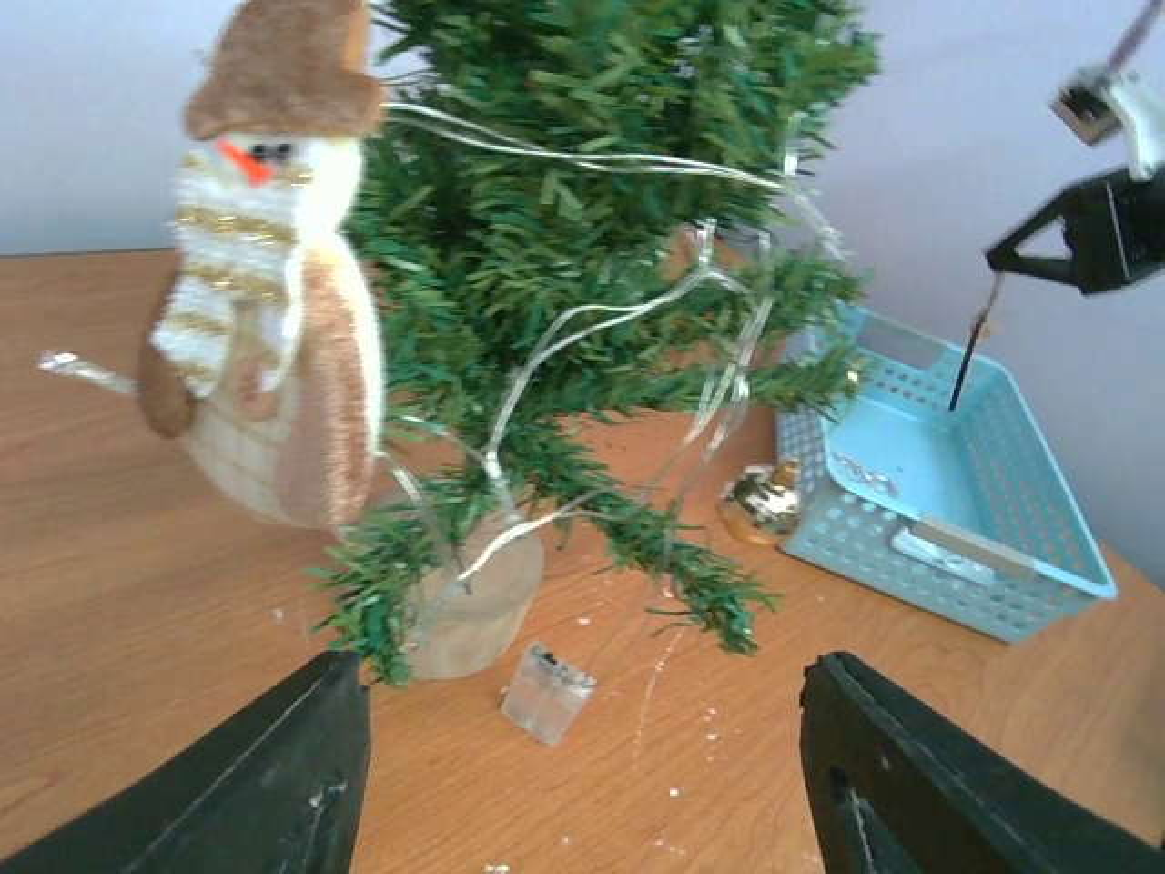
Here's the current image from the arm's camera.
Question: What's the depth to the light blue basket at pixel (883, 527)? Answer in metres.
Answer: roughly 0.462 metres

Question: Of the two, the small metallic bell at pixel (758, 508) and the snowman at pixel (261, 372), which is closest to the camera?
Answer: the snowman

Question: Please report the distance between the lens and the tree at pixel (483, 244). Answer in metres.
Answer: roughly 0.211 metres

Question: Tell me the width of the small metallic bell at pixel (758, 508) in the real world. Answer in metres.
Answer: roughly 0.036 metres

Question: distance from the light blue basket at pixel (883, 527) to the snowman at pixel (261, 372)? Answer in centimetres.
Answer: roughly 41.6 centimetres

